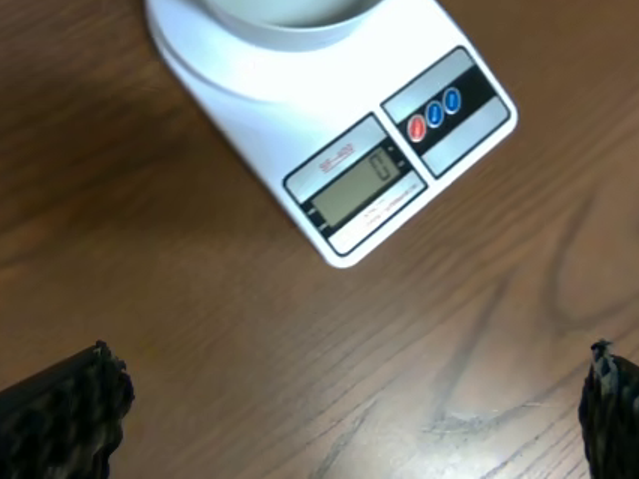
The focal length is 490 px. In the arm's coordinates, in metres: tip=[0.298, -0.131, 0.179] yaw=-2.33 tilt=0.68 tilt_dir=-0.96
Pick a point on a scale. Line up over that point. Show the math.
Scale: at (360, 119)
Going straight down, the gripper lands at: (303, 335)
Offset right in the picture ≈ 0.027 m
Offset up in the picture ≈ 0.121 m
Picture right, in the arm's axes = (cos(yaw), sin(yaw)) = (cos(-2.33), sin(-2.33)) = (-0.688, -0.725)
Picture up, in the arm's axes = (-sin(yaw), cos(yaw)) = (0.725, -0.688)
Move = offset right * picture right + offset up * picture up = 0.027 * (-0.688, -0.725) + 0.121 * (0.725, -0.688) = (0.069, -0.103) m
Goal = tip + move = (0.298, -0.131) + (0.069, -0.103) = (0.367, -0.234) m
Distance to move = sqrt(0.069^2 + (-0.103)^2) = 0.124 m
Lined up to begin with (within 0.02 m)? 0.124 >= 0.02, so no
